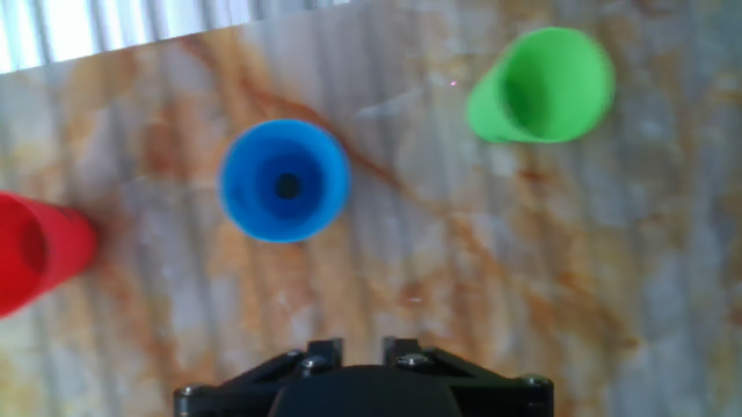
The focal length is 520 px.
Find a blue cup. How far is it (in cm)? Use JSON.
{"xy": [284, 190], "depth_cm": 41.0}
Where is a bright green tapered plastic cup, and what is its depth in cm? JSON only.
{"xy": [542, 96], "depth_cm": 41.5}
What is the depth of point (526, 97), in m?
0.431
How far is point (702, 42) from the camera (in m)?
0.460
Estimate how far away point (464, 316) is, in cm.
43.2
